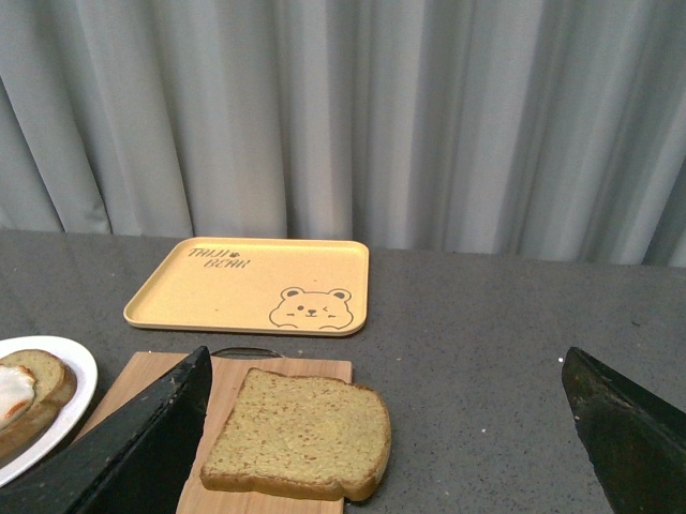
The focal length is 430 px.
### Estimate the left/right move needed to align the gripper with the cutting board @ (146, 366).
Left 219mm

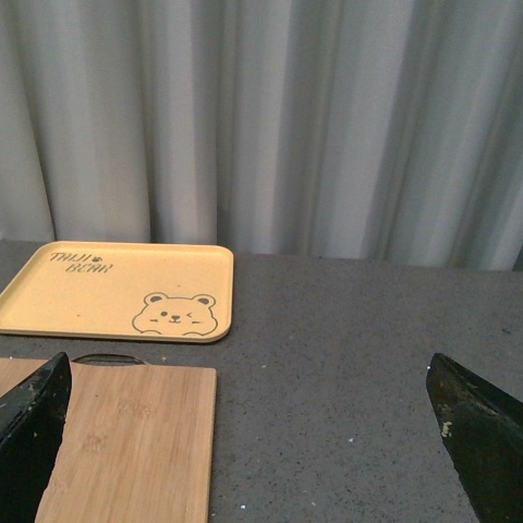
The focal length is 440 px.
### Estimate the left/right move needed to align the gripper with the cutting board @ (134, 452).
Left 67mm

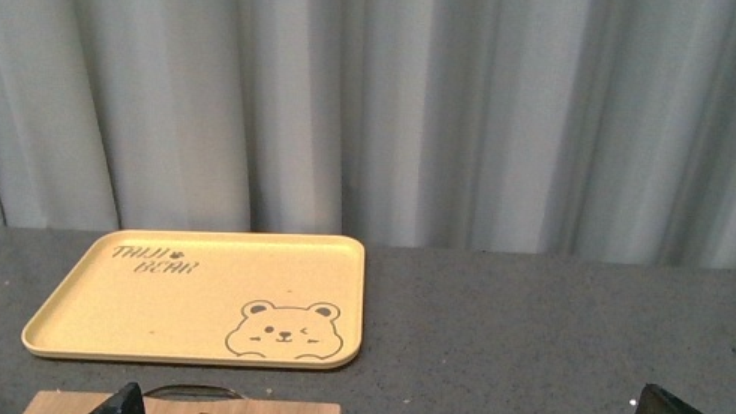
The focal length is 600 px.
### Estimate the left/right move needed to align the gripper with the cutting board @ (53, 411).
Left 219mm

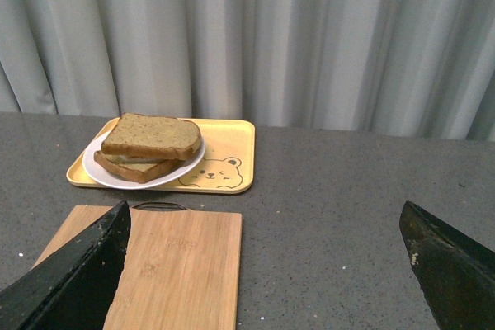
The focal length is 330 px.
### Estimate the left/right move needed to align the gripper with the cutting board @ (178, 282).
Left 66mm

